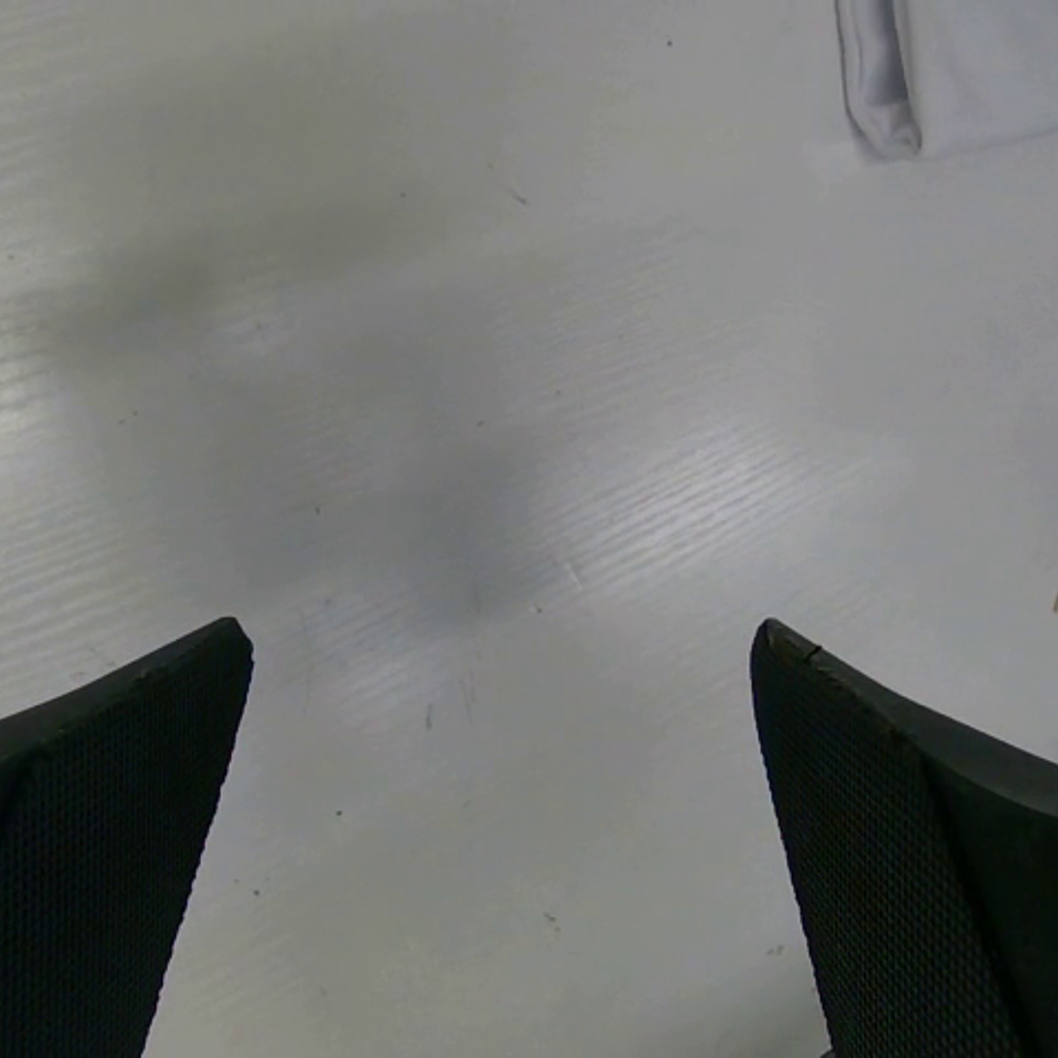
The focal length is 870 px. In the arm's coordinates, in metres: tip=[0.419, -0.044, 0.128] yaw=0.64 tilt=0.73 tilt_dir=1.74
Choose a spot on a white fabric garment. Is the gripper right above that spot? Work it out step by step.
White fabric garment: at (942, 76)
Where the gripper would land: (360, 505)
Error right in the picture ≈ 0.201 m
Error up in the picture ≈ 0.134 m
Picture right, in the arm's axes = (cos(yaw), sin(yaw)) = (cos(0.64), sin(0.64)) = (0.802, 0.597)
Picture up, in the arm's axes = (-sin(yaw), cos(yaw)) = (-0.597, 0.802)
Move = error right × picture right + error up × picture up = 0.201 × (0.802, 0.597) + 0.134 × (-0.597, 0.802) = (0.081, 0.227) m
New position = tip + move = (0.419, -0.044) + (0.081, 0.227) = (0.500, 0.183) m
Length of the move = √(0.081² + 0.227²) = 0.241 m
Lined up (within 0.02 m)? 0.241 ≥ 0.02, so no
